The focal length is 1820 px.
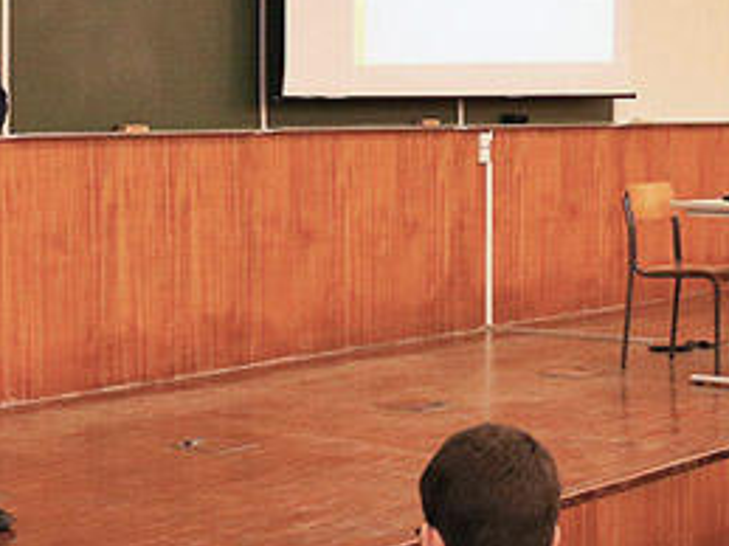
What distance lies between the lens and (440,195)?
841 cm

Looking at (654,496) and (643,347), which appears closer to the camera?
(654,496)

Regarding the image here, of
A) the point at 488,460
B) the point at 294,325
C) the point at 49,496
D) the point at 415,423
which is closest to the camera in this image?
the point at 488,460

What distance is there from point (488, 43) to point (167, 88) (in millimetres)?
2057

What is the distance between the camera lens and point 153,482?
5.11 m

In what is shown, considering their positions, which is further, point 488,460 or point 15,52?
point 15,52

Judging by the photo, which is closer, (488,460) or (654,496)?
(488,460)

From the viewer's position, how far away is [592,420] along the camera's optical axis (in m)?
6.17

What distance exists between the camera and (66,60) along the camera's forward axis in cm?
655

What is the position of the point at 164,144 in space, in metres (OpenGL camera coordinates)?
(-0.77, 0.49, -6.98)

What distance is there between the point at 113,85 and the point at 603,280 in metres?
3.68

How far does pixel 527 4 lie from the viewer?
8721 millimetres

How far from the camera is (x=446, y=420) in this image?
6.18m

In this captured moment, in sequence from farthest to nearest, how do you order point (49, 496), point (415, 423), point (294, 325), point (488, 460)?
1. point (294, 325)
2. point (415, 423)
3. point (49, 496)
4. point (488, 460)

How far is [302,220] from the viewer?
763 centimetres

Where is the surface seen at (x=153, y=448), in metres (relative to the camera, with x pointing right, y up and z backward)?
(-0.65, -0.54, -5.62)

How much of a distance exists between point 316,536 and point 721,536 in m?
1.75

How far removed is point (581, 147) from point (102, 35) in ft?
11.2

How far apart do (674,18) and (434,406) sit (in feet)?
14.5

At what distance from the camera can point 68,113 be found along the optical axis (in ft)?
21.6

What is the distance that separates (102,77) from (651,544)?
269 centimetres

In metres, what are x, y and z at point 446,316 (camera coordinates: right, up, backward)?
(0.38, -0.20, -8.51)

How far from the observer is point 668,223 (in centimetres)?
1008
